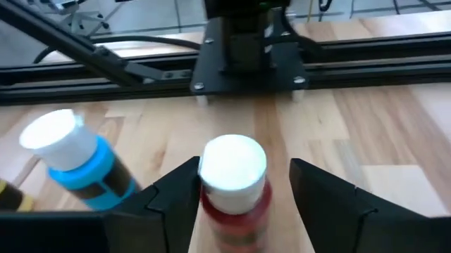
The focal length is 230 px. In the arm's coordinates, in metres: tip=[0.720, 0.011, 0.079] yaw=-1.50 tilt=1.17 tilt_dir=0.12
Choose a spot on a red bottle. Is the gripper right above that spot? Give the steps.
Red bottle: pixel (234, 184)
Spot straight below the gripper: (248, 166)
Error right in the image ≈ -0.005 m
Error up in the image ≈ -0.021 m
Image right, in the arm's axes = (cos(yaw), sin(yaw)) = (cos(-1.50), sin(-1.50)) = (0.071, -0.997)
Image up, in the arm's axes = (-sin(yaw), cos(yaw)) = (0.997, 0.071)
Move = error right * image right + error up * image up = -0.005 * (0.071, -0.997) + (-0.021) * (0.997, 0.071) = (-0.021, 0.003) m
Goal = tip + move = (0.720, 0.011) + (-0.021, 0.003) = (0.699, 0.014) m
Length of the move = sqrt((-0.021)^2 + 0.003^2) = 0.021 m
Lined up (within 0.02 m)? 0.021 >= 0.02, so no
